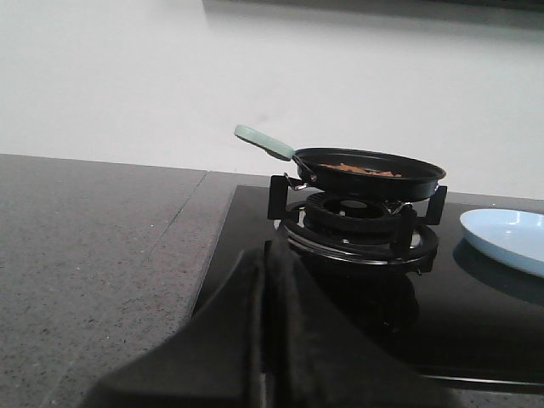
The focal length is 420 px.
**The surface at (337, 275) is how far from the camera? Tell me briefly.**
It's about 14.9 inches away.

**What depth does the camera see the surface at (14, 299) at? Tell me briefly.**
Estimated at 12.2 inches.

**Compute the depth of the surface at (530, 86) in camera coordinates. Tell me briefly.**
It's roughly 27.9 inches from the lens.

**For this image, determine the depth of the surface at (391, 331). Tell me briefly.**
Maybe 11.8 inches.

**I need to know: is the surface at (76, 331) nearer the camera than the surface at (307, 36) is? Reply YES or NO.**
YES

